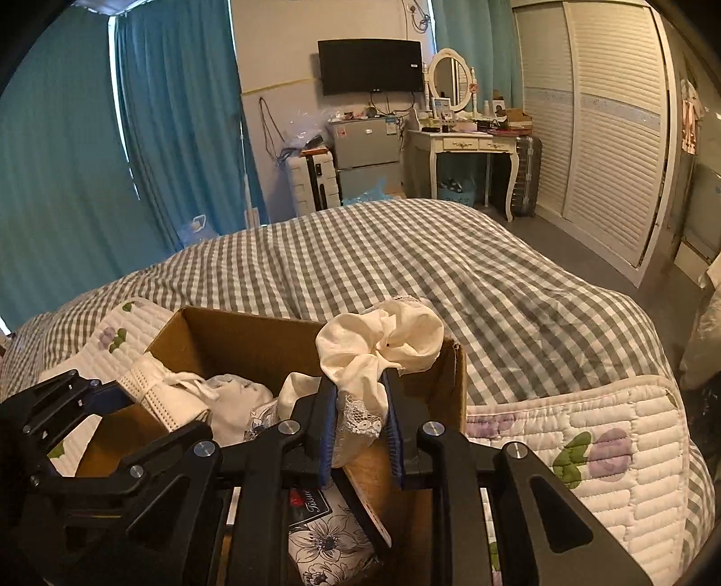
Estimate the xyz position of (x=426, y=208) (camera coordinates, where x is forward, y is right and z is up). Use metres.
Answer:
(0.502, 0.128, 0.180)

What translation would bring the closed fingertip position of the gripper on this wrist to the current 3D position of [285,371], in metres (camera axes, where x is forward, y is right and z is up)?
(0.068, -0.056, -0.015)

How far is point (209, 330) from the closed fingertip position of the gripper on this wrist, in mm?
138

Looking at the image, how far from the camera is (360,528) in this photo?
100 millimetres

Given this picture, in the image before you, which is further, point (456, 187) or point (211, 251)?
point (456, 187)

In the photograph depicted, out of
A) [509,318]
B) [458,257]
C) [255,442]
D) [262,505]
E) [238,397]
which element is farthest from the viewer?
[458,257]

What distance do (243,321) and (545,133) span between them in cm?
252.6

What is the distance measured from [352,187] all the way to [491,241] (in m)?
1.410

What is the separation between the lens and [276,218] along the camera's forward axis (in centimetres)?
197.3

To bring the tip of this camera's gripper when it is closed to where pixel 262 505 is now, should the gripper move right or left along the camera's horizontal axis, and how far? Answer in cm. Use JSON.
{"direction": "left", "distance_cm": 2.3}

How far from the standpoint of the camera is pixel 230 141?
158.1 centimetres

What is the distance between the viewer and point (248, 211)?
1793 millimetres

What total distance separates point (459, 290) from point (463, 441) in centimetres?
24.8

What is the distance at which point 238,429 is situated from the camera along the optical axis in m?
0.161

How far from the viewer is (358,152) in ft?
4.869

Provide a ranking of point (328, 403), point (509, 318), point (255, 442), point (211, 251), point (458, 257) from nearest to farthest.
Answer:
point (255, 442), point (328, 403), point (509, 318), point (458, 257), point (211, 251)

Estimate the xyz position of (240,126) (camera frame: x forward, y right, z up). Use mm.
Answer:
(1540, -836, 1232)

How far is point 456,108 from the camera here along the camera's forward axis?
1631 mm

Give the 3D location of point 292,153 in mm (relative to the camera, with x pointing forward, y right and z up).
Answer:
(1499, -415, 913)

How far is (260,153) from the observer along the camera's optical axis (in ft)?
5.449

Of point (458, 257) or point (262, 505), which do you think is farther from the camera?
point (458, 257)

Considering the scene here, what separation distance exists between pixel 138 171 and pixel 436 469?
233.6 centimetres

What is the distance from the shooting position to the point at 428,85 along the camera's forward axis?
4.968ft

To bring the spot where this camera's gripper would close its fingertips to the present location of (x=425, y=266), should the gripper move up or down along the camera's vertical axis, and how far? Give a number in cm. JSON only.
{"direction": "up", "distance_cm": 8.2}

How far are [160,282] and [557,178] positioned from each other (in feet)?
8.123

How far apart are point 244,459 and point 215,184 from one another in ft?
7.007
